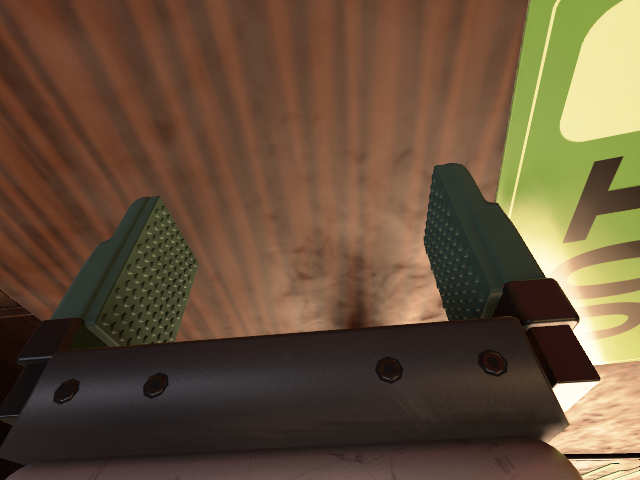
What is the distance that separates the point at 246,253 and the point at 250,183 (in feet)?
0.272

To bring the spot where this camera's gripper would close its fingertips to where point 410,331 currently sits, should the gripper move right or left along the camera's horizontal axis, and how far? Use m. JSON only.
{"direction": "right", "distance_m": 0.024}

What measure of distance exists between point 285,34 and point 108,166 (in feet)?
0.539

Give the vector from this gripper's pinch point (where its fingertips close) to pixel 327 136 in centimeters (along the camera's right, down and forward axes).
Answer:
(1.2, -6.6, 11.2)

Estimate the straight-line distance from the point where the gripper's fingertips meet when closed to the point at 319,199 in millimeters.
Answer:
154

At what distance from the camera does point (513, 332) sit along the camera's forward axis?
0.205ft

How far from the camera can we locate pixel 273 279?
14.03 inches

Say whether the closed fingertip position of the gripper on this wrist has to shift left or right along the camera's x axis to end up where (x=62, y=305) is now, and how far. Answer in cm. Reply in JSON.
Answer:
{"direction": "left", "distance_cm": 6.0}

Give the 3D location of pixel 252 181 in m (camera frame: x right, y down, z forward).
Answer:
(-0.053, -0.046, 0.269)

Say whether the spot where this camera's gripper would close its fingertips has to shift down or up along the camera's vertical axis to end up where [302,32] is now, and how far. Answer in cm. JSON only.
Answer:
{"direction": "up", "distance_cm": 11.2}

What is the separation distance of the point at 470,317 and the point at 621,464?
128.3 cm

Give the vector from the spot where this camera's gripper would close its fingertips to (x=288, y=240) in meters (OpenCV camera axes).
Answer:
(-0.022, 0.008, 0.185)

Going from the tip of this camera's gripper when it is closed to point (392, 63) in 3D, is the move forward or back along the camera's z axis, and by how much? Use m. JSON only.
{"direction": "forward", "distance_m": 0.078}

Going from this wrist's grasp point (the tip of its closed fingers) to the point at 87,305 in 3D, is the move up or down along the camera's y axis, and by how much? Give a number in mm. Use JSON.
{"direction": "down", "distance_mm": 24}

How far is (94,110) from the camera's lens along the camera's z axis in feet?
0.743

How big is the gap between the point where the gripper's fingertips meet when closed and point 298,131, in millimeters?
129

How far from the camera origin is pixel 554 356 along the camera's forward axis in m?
0.066

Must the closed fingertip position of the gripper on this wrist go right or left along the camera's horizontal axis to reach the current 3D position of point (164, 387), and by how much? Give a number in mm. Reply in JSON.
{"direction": "left", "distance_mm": 22}

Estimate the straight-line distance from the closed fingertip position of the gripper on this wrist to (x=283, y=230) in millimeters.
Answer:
178

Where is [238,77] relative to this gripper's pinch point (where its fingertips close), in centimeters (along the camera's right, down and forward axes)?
(-4.4, -9.4, 8.2)
